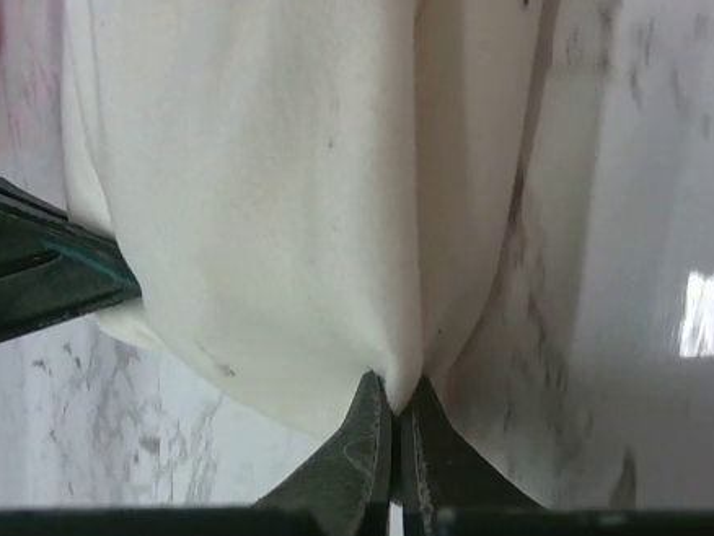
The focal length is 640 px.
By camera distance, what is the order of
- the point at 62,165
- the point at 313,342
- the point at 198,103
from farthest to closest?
the point at 62,165 → the point at 198,103 → the point at 313,342

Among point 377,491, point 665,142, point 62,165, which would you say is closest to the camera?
point 377,491

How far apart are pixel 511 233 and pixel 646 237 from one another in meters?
0.031

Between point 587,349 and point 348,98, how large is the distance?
7.4cm

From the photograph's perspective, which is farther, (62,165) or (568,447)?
(62,165)

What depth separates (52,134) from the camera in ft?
1.294

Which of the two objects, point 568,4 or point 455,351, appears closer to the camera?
point 568,4

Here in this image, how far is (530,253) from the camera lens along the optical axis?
13.2cm

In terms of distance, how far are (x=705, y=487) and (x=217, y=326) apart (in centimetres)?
13.7

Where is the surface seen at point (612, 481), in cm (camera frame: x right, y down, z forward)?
(4.9, 4.1, 11.8)

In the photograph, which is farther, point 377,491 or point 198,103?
point 198,103

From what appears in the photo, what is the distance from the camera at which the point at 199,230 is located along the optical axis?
0.192m

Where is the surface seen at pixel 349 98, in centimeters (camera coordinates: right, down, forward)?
(-0.1, -3.7, 14.2)

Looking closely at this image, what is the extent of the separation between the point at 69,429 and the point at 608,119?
38.7cm

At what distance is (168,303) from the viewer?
0.696 ft

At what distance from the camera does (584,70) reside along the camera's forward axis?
12.1 centimetres

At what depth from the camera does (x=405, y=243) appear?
0.435ft

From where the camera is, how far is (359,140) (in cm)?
13.9

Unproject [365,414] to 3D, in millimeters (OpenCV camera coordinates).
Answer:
(2, 27, 115)

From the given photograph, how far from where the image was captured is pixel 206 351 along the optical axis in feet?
0.658

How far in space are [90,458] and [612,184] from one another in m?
0.349

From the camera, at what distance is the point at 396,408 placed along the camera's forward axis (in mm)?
121
